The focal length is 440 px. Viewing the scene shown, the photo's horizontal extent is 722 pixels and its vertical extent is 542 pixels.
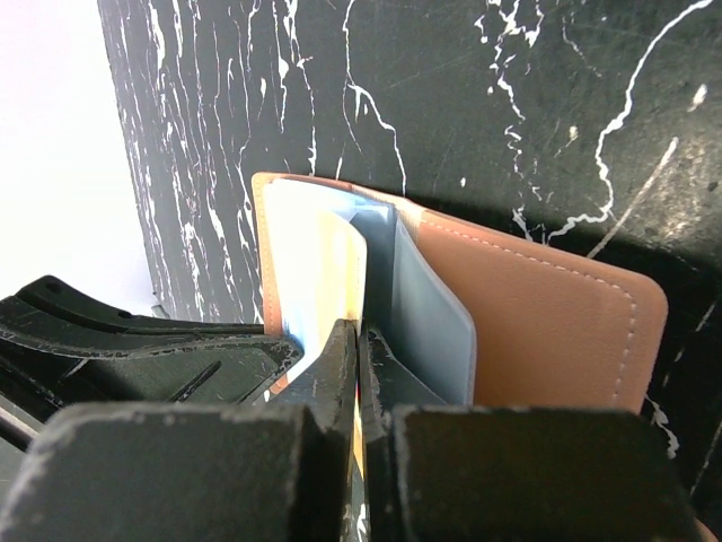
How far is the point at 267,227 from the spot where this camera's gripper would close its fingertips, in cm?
6.8

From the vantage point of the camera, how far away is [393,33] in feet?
0.385

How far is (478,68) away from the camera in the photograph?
0.322ft

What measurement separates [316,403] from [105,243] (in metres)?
0.589

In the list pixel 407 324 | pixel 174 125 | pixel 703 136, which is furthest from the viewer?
pixel 174 125

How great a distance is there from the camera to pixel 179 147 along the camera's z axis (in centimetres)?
32.0

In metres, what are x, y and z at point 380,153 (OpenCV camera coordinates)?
(0.005, -0.037, 0.133)

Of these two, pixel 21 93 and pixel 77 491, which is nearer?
pixel 77 491

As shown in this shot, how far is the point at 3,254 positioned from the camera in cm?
51.4

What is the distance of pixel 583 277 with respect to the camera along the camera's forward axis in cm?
8.3

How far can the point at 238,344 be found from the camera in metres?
0.187

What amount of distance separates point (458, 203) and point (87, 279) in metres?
0.598

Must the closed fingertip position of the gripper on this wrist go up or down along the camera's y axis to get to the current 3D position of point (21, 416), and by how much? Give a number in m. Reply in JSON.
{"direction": "down", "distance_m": 0.032}

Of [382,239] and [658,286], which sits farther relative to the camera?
[382,239]

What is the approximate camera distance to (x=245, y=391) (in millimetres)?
195

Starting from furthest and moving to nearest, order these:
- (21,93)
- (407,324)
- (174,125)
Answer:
(21,93) > (174,125) > (407,324)

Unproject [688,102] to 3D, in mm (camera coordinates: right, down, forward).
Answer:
(51, -27, 68)

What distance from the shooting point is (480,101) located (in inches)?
3.94

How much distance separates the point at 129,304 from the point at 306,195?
21.42 inches

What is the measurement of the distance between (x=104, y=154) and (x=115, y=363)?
1.508ft

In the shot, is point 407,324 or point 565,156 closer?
point 565,156

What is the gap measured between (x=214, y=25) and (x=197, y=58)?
0.120 ft

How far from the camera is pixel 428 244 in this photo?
116 mm

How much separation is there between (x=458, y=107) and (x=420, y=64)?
0.017 m

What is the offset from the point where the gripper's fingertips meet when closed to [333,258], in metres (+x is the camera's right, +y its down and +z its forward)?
(-0.010, -0.026, 0.007)

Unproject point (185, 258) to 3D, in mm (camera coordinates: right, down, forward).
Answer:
(-157, -16, 385)

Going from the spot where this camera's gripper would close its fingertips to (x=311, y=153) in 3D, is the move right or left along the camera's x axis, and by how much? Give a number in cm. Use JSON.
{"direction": "left", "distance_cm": 1.8}
